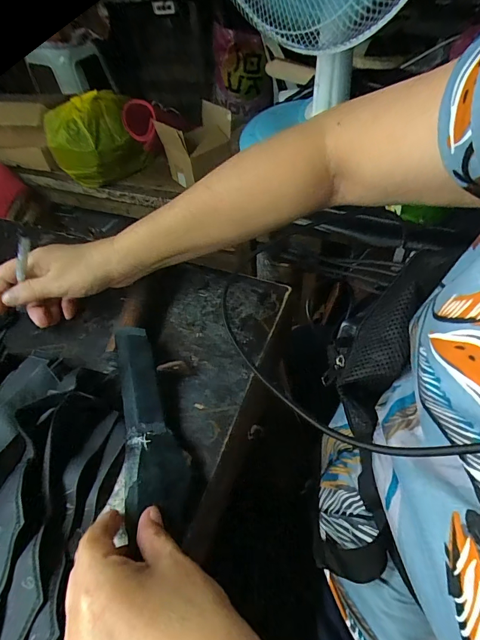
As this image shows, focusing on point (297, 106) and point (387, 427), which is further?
point (297, 106)

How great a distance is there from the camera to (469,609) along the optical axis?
16.5 cm

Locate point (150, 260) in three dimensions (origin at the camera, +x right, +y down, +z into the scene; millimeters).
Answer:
(-87, -59, 352)

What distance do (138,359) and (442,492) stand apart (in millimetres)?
243

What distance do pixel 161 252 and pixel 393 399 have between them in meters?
0.25

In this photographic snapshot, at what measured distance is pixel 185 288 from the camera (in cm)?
39.8

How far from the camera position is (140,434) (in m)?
0.28

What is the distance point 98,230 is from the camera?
1278 millimetres

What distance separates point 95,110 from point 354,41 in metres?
0.74

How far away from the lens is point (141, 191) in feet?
3.48

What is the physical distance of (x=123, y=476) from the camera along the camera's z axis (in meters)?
0.27

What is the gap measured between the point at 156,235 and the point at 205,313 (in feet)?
0.30

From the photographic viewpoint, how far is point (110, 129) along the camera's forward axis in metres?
0.99

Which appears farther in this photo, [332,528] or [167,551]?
[332,528]

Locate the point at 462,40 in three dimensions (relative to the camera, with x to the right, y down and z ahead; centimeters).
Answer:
(34.0, -42.6, 54.8)

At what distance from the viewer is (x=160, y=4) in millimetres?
1778

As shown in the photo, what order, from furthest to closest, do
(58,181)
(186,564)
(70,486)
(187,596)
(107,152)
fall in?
(58,181), (107,152), (70,486), (186,564), (187,596)

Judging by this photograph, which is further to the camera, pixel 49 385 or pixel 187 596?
pixel 49 385

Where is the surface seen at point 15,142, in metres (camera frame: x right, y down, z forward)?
(-0.685, -0.541, 1.095)

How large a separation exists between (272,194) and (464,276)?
0.574 ft

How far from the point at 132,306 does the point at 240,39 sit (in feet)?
6.36

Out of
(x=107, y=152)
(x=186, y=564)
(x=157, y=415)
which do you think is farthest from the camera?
(x=107, y=152)

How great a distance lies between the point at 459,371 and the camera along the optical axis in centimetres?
21.3
